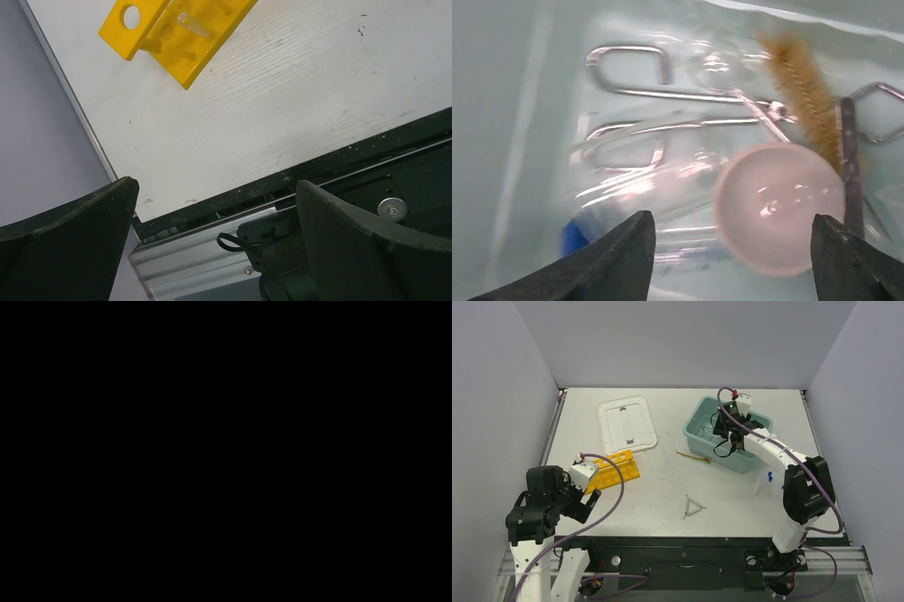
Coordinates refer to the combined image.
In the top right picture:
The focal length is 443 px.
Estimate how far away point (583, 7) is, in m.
0.268
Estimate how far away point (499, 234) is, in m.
0.277
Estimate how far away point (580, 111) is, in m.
0.269
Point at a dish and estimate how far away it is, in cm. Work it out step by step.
Location: (775, 206)
Edge pixels: (739, 258), (814, 152)
Size in pixels = √((814 − 739)² + (258 − 152)²) = 130 px
True size ≈ 7.5 cm
Depth = focal length × true size / size in pixels = 443 × 7.5 / 130 = 25.6 cm
